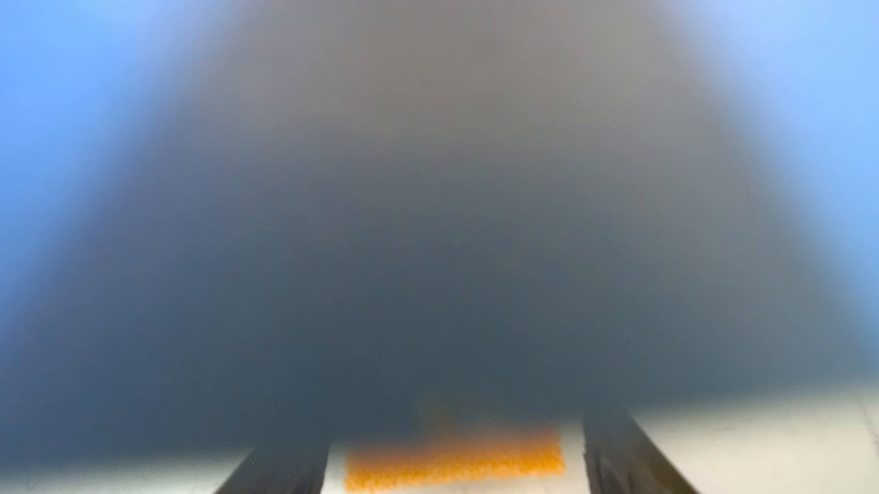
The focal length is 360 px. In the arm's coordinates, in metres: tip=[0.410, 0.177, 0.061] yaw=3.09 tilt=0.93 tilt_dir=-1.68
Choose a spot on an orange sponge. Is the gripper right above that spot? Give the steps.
Orange sponge: pixel (453, 465)
Going straight down, the gripper lands at: (451, 400)
Gap right in the image ≈ 0.002 m
Gap up in the image ≈ -0.020 m
Image right, in the arm's axes = (cos(yaw), sin(yaw)) = (cos(3.09), sin(3.09)) = (-0.999, 0.052)
Image up, in the arm's axes = (-sin(yaw), cos(yaw)) = (-0.052, -0.999)
Move = gap right * image right + gap up * image up = 0.002 * (-0.999, 0.052) + (-0.020) * (-0.052, -0.999) = (-0.001, 0.020) m
Goal = tip + move = (0.410, 0.177) + (-0.001, 0.020) = (0.409, 0.197) m
Distance to move = sqrt((-0.001)^2 + 0.020^2) = 0.02002 m
Lined up (within 0.02 m)? 0.02002 >= 0.02, so no
